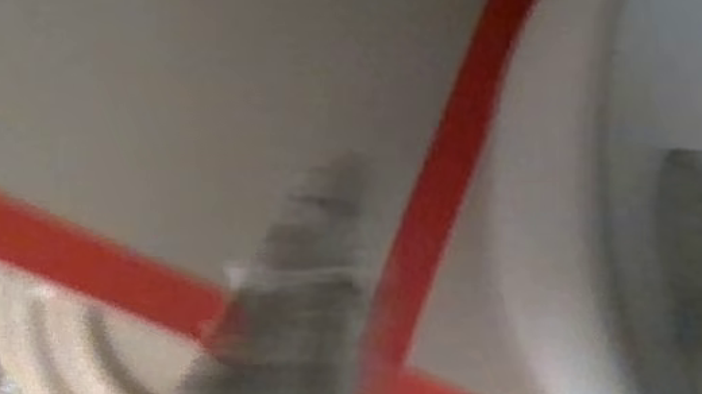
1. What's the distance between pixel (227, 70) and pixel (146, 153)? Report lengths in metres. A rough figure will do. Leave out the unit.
0.02
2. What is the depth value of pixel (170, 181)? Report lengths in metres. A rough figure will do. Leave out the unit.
0.14
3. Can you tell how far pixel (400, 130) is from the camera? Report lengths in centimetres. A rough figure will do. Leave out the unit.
15
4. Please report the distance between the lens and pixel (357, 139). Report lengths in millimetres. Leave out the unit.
148
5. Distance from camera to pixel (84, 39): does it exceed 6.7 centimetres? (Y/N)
Y.
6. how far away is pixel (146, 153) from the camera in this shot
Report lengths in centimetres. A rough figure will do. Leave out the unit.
14
